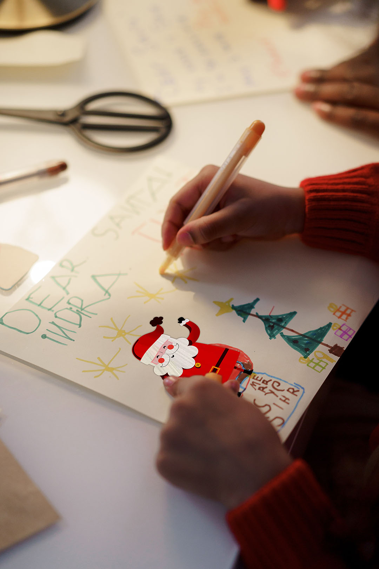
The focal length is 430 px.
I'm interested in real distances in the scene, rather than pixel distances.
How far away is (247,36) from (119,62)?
0.26 meters

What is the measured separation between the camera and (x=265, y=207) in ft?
1.79

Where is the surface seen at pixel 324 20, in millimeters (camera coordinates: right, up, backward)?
(287, 561, -904)

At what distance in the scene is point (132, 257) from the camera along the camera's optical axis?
0.54 metres

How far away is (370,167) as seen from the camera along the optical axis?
0.57m

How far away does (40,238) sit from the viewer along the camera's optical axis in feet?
1.80

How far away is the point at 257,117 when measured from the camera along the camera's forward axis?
721mm

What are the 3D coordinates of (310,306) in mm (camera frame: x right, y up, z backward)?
(138, -25, -486)

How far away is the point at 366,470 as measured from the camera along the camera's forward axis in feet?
1.44

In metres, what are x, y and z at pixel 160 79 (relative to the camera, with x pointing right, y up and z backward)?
(-0.05, 0.36, -0.76)

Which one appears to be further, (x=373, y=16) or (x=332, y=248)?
(x=373, y=16)

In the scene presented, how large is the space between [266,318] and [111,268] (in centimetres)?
20

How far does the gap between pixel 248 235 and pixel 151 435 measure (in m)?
0.28

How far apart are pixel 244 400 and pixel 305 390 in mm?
66

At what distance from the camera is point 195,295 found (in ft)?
1.62

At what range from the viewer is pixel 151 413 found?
398mm

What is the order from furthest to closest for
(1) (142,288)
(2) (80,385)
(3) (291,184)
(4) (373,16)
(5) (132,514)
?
(4) (373,16) → (3) (291,184) → (1) (142,288) → (2) (80,385) → (5) (132,514)

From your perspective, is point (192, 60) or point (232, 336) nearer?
point (232, 336)

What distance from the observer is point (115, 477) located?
1.19 feet

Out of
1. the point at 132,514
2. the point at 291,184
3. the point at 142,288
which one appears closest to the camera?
the point at 132,514

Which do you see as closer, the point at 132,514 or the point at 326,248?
the point at 132,514

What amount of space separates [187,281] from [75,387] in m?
0.18

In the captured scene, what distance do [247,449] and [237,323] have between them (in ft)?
0.47
